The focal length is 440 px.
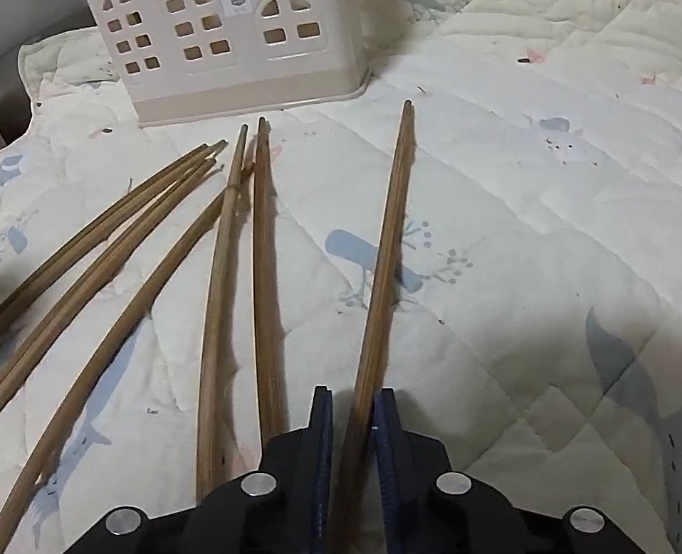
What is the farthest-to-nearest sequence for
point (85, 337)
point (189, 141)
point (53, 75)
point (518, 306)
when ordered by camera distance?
point (53, 75) > point (189, 141) > point (85, 337) > point (518, 306)

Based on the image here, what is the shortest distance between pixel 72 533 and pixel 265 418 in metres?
0.08

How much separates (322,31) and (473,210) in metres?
0.15

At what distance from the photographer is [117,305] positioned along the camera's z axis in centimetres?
18.2

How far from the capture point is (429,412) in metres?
0.12

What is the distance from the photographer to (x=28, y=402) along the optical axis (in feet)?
0.50

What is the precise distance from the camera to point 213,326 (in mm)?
156

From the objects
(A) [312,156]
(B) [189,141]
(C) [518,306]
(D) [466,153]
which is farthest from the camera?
(B) [189,141]

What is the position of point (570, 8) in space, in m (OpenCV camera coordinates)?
(0.185, -0.221, 0.272)

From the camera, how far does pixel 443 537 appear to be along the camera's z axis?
6.6 cm

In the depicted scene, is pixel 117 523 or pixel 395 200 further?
pixel 395 200

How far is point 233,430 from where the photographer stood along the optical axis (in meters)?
0.13

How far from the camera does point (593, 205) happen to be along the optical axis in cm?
17.1

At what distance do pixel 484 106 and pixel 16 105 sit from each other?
559mm

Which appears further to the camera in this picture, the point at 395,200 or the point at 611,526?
the point at 395,200

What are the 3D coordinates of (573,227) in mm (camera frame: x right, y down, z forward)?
(97, -22, 165)

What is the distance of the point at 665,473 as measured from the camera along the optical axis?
0.09 m

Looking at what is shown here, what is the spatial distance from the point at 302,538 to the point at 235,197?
0.17 m

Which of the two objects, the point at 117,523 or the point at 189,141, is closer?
the point at 117,523

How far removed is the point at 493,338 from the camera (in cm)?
13.7

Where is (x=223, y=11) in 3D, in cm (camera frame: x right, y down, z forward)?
(-7.5, -16.9, 23.5)

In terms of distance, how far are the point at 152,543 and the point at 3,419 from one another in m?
0.15

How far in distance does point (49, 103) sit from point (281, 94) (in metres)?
0.32
